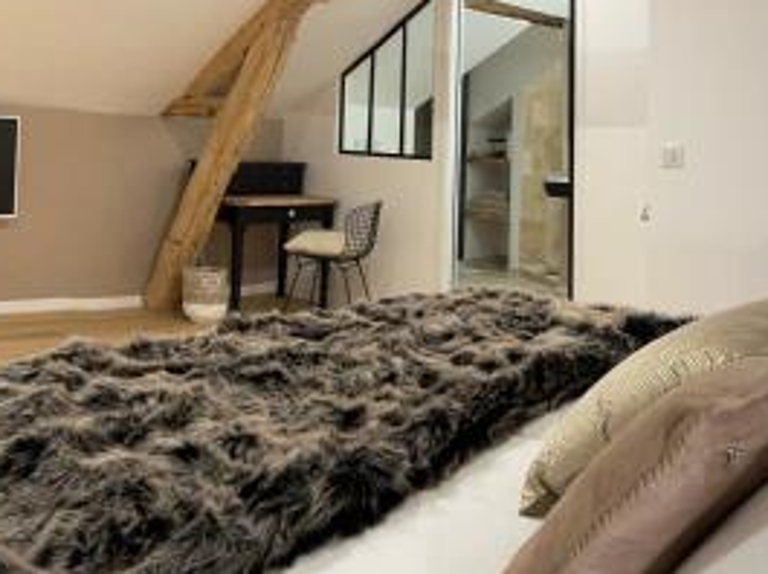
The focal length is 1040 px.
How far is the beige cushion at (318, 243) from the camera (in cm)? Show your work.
Edges: (285, 244), (345, 245)
Real span ~ 36.0 cm
Span in the image = sqrt((345 - 285)**2 + (245 - 244)**2) = 60 px
Distance = focal length * real span / span in the image = 1040 * 36.0 / 60 = 624.0 cm
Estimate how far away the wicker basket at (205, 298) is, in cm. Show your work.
Edges: (205, 265), (205, 325)
Real span ~ 36.1 cm
Span in the image = 325 - 265 = 60 px
Distance = focal length * real span / span in the image = 1040 * 36.1 / 60 = 625.7 cm
